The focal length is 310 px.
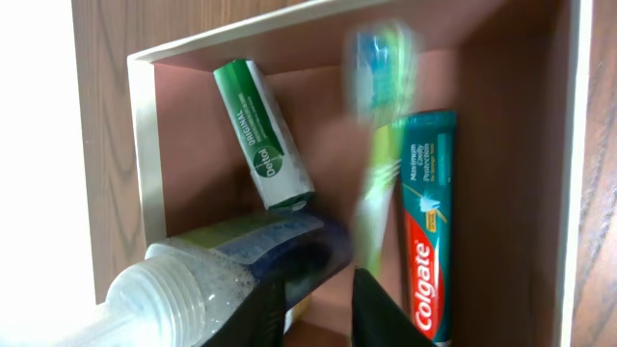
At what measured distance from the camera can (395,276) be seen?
0.194 metres

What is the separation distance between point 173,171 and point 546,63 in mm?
199

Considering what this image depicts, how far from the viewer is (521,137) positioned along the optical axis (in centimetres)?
15.1

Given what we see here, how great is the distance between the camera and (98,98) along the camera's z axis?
0.369 m

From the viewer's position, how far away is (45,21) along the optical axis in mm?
358

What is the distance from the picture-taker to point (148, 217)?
0.177 metres

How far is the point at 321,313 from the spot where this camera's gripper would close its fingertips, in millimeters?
151

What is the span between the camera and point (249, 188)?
24.0 centimetres

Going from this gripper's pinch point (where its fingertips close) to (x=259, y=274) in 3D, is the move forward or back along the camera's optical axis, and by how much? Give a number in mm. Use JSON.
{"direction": "forward", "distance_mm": 42}

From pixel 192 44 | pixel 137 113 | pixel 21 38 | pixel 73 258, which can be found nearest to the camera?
pixel 192 44

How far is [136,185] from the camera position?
34.8 cm

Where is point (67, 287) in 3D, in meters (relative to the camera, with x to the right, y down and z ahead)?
(-0.326, 0.152, 0.415)

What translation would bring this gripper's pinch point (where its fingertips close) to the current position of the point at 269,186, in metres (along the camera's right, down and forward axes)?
(-0.021, -0.027, 0.071)

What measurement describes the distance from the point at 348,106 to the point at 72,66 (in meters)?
0.382

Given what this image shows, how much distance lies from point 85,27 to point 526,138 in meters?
0.455

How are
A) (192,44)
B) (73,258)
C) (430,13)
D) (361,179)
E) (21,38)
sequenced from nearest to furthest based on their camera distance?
(430,13) < (192,44) < (361,179) < (21,38) < (73,258)

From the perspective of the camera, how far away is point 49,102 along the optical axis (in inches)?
14.61

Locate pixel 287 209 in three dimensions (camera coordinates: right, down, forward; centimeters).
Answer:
(-1.3, 2.1, 18.3)

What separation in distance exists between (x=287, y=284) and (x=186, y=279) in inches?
1.88

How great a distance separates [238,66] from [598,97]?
172 mm

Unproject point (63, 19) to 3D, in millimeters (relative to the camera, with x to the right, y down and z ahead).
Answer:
(-297, -186, 372)

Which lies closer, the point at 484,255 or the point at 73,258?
the point at 484,255

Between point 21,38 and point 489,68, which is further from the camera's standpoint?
point 21,38

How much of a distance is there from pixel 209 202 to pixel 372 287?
0.152 metres

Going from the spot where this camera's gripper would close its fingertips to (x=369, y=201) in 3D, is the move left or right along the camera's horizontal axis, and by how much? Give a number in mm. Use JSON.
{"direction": "right", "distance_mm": 36}

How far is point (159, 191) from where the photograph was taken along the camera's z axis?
179 mm

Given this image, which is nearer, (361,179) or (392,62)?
(392,62)
